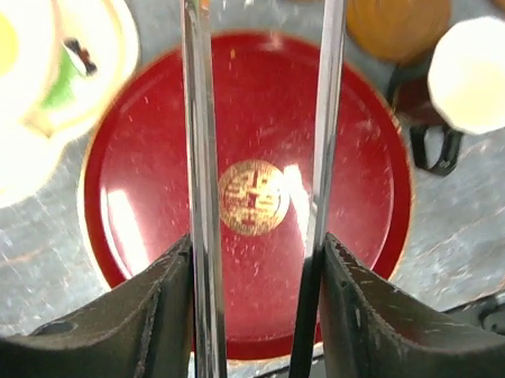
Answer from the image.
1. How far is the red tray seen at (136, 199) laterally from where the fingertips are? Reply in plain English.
Laterally, the red tray lies away from the gripper tips by 0.114 m to the left.
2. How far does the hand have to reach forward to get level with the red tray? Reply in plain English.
Depth-wise, along the approach, the red tray lies in front of the fingers by 0.174 m.
